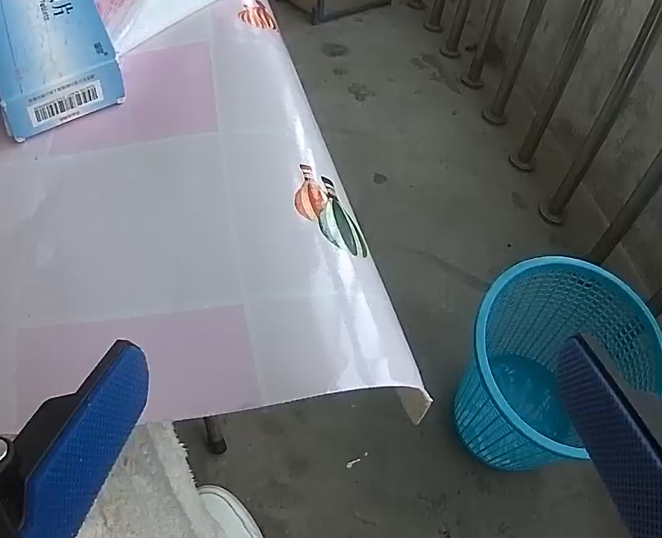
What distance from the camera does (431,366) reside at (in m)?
0.727

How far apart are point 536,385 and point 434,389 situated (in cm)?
15.3

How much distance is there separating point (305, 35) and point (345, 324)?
1225 mm

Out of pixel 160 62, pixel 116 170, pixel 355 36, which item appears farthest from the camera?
pixel 355 36

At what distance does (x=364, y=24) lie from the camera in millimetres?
1320

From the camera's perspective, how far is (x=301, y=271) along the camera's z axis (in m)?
0.211

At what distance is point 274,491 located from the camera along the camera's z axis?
0.597 metres

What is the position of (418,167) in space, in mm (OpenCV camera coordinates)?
(175, -200, 982)

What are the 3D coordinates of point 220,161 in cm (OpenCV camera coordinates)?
(-5.5, -5.3, 24.3)

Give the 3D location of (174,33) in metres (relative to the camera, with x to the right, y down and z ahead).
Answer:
(-0.111, -0.161, 0.311)

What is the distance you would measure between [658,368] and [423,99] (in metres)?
0.828

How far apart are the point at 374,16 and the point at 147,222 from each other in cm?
138.1

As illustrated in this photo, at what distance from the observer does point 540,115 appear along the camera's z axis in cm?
93.2

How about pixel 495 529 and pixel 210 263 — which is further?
pixel 495 529

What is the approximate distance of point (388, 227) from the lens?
88.0 centimetres

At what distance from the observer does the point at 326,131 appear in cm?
101.3

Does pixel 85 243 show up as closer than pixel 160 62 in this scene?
Yes

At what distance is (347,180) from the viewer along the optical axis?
93.6 cm

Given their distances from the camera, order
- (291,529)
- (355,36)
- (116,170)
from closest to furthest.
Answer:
1. (116,170)
2. (291,529)
3. (355,36)

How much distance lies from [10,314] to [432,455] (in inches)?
23.02

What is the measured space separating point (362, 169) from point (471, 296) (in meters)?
0.327

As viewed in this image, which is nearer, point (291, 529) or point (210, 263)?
point (210, 263)

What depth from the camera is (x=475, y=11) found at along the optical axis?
1.169m
